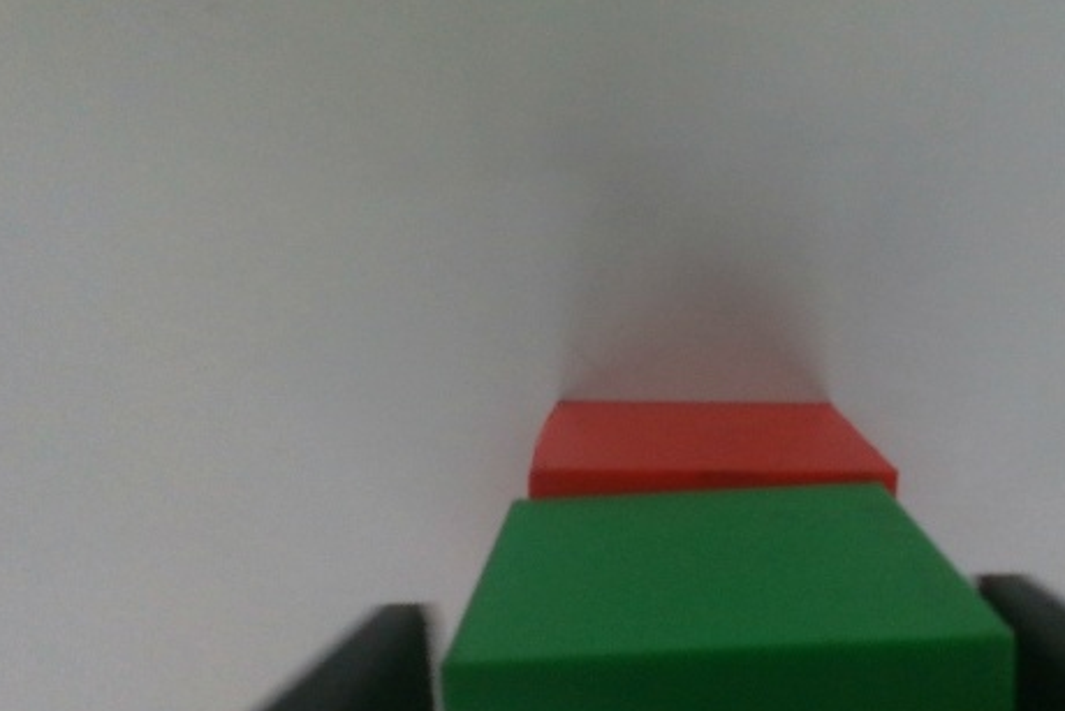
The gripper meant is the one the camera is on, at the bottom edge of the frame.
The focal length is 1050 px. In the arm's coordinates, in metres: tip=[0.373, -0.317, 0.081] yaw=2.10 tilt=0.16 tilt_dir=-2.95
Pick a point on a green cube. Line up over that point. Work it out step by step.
Green cube: at (725, 656)
Where the gripper would land: (692, 686)
Offset right in the picture ≈ 0.003 m
Offset up in the picture ≈ 0.012 m
Picture right, in the arm's axes = (cos(yaw), sin(yaw)) = (cos(2.10), sin(2.10)) = (-0.505, 0.863)
Picture up, in the arm's axes = (-sin(yaw), cos(yaw)) = (-0.863, -0.505)
Move = offset right · picture right + offset up · picture up = 0.003 · (-0.505, 0.863) + 0.012 · (-0.863, -0.505) = (-0.012, -0.003) m
Target = tip + move = (0.373, -0.317) + (-0.012, -0.003) = (0.361, -0.320) m
Distance to move = √((-0.012)² + (-0.003)²) = 0.012 m
Lined up before moving (within 0.02 m)? 0.012 < 0.02, so yes
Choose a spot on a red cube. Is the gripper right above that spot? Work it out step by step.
Red cube: at (711, 448)
Where the gripper would land: (692, 686)
Offset right in the picture ≈ 0.008 m
Offset up in the picture ≈ 0.017 m
Picture right, in the arm's axes = (cos(yaw), sin(yaw)) = (cos(2.10), sin(2.10)) = (-0.505, 0.863)
Picture up, in the arm's axes = (-sin(yaw), cos(yaw)) = (-0.863, -0.505)
Move = offset right · picture right + offset up · picture up = 0.008 · (-0.505, 0.863) + 0.017 · (-0.863, -0.505) = (-0.019, -0.002) m
Target = tip + move = (0.373, -0.317) + (-0.019, -0.002) = (0.354, -0.319) m
Distance to move = √((-0.019)² + (-0.002)²) = 0.019 m
Lined up (within 0.02 m)? 0.019 < 0.02, so yes
